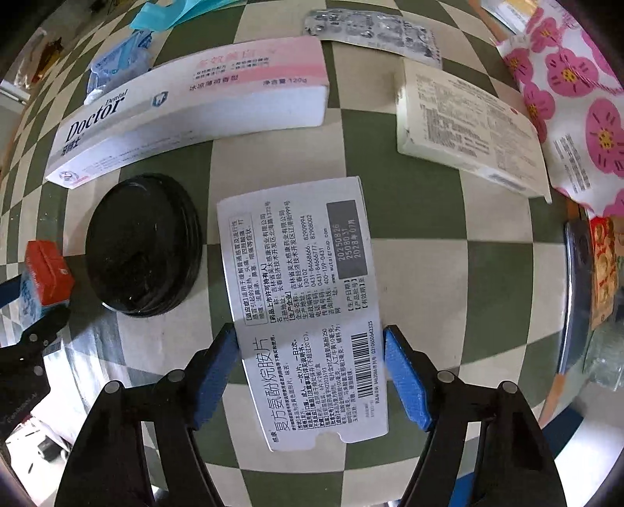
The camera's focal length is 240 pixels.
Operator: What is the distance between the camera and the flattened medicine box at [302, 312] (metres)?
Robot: about 0.109 metres
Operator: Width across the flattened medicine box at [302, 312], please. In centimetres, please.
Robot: about 6.9 centimetres
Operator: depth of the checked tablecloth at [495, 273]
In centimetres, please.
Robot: about 13.4 centimetres
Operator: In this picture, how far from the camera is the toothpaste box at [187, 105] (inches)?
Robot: about 3.6 inches
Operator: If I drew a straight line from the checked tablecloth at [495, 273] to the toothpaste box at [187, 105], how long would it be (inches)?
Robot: about 8.6 inches
